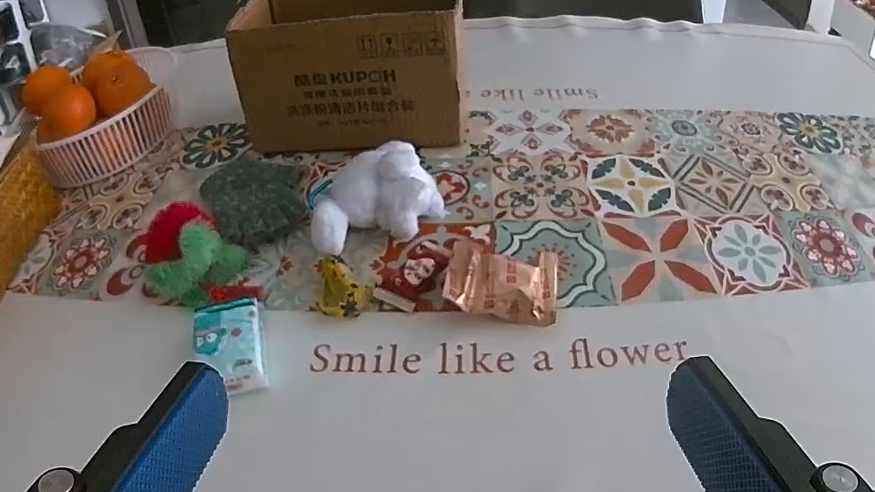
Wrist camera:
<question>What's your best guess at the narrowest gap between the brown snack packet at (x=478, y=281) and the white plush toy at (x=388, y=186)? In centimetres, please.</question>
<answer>4.6 centimeters</answer>
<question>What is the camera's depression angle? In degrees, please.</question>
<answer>45°</answer>
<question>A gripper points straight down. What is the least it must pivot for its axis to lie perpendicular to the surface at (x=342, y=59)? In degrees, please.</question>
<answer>90°</answer>
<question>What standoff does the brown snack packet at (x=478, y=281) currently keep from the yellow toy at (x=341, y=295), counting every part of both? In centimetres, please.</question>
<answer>6.1 centimeters</answer>
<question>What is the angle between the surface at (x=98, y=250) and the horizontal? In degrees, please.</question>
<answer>0°</answer>
